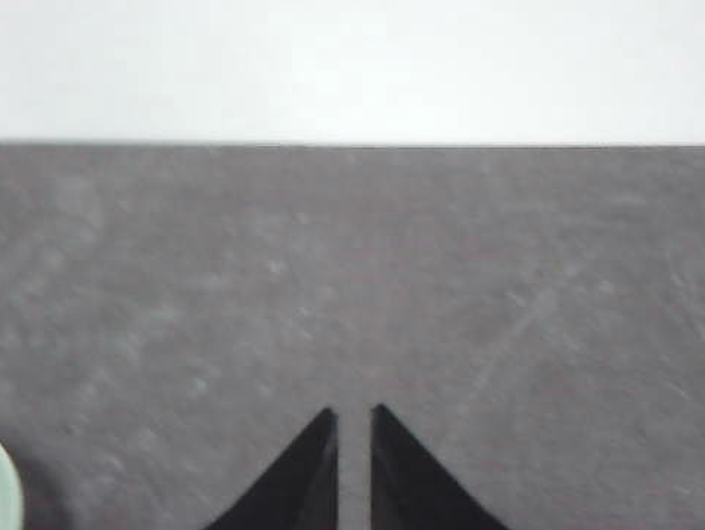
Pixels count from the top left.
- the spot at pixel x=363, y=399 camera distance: 0.351 m
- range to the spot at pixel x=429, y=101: 0.700 m
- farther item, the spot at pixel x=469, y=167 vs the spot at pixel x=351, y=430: the spot at pixel x=469, y=167
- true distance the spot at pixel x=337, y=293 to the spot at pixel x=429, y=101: 0.329 m
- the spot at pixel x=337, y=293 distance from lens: 0.449 m
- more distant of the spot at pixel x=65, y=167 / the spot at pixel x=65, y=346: the spot at pixel x=65, y=167
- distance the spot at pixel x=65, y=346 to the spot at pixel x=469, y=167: 0.431 m
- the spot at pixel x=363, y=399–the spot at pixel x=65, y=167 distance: 0.452 m
